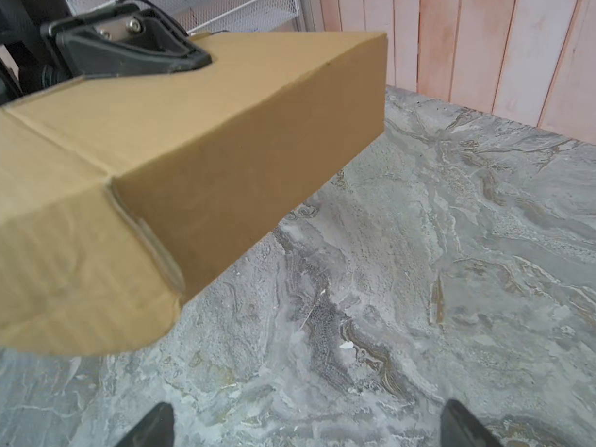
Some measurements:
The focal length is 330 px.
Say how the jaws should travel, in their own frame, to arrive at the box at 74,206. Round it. 6 cm left; 6 cm up; 2 cm forward
